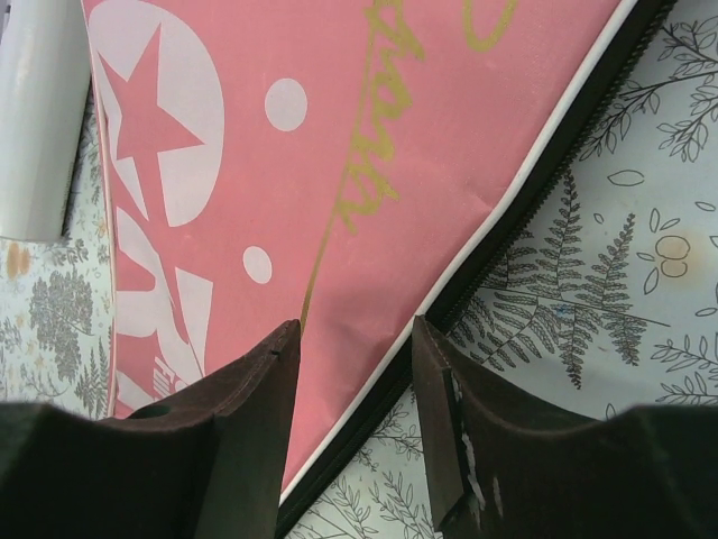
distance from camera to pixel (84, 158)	40 cm
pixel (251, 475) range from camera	8 cm
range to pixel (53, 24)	36 cm
